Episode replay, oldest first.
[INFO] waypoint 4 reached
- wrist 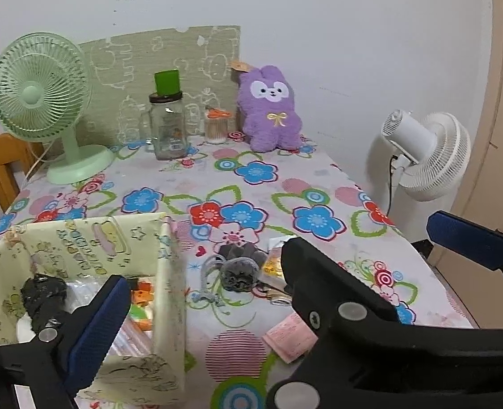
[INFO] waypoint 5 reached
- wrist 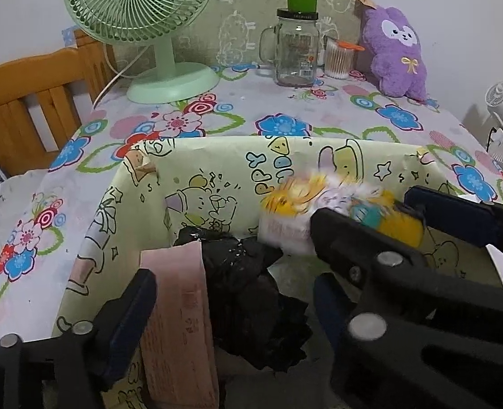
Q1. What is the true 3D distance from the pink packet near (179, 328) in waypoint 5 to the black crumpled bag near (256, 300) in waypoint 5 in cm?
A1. 4.0 cm

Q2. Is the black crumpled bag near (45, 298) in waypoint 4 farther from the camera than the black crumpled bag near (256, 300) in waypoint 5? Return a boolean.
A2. true

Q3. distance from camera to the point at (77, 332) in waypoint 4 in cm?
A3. 6.8 cm

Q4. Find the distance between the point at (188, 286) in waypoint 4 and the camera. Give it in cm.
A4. 29.8 cm

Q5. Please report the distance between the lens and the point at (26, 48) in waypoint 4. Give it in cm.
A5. 28.9 cm

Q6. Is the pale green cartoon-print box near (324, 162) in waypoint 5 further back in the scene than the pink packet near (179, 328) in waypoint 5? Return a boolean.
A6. true

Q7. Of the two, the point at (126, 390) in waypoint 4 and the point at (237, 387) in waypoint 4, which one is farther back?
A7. the point at (237, 387) in waypoint 4

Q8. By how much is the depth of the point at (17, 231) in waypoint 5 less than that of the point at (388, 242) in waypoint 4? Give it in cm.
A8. 14.2 cm

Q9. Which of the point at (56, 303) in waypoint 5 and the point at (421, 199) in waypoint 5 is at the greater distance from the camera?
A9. the point at (56, 303) in waypoint 5

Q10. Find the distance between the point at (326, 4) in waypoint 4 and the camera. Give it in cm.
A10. 56.0 cm

